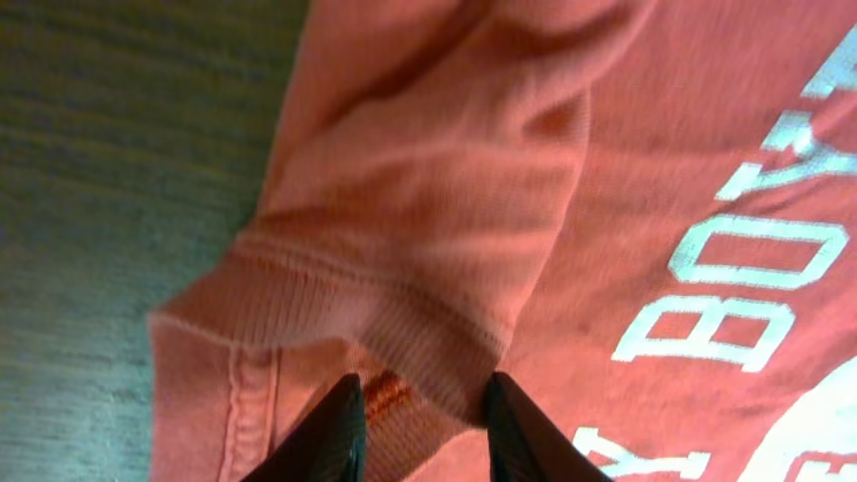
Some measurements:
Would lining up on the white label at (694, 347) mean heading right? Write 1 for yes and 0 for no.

1

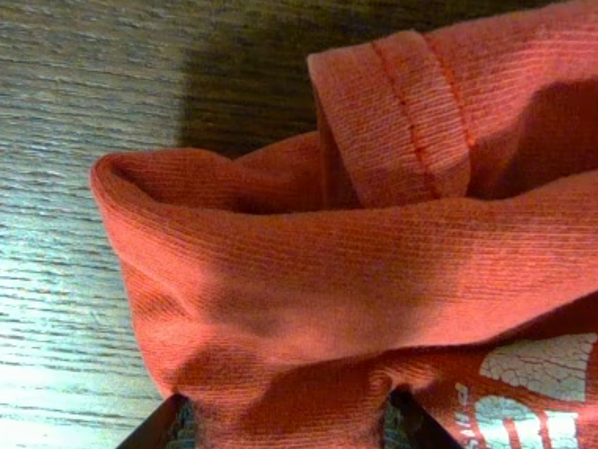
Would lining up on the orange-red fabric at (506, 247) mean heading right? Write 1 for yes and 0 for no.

1

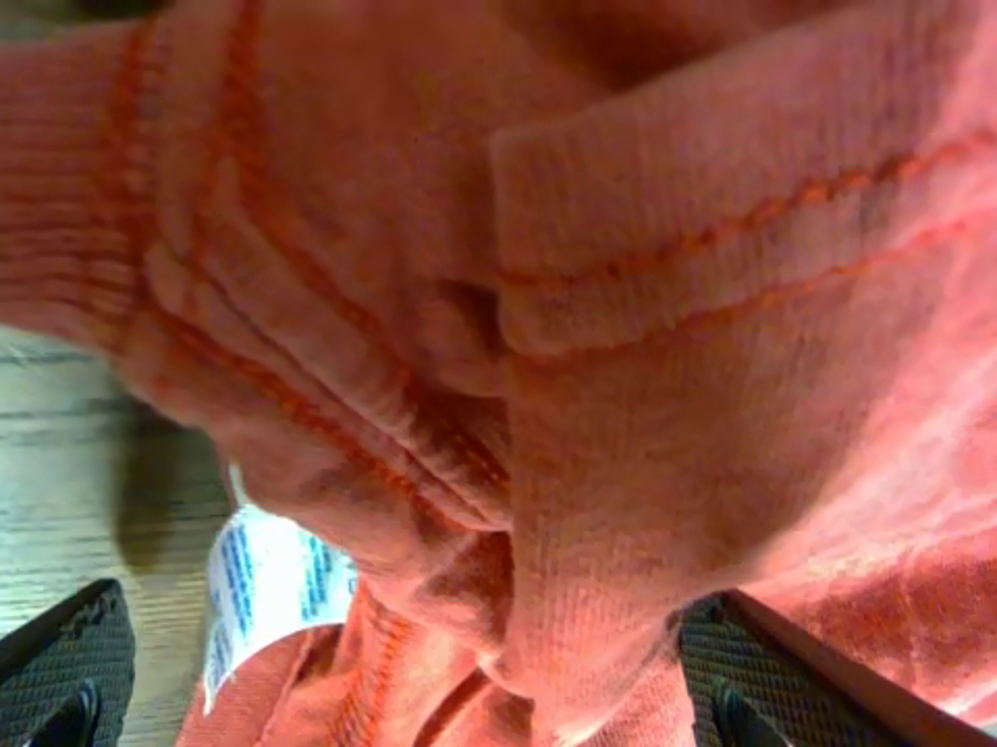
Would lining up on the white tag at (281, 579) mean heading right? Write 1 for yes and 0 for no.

0

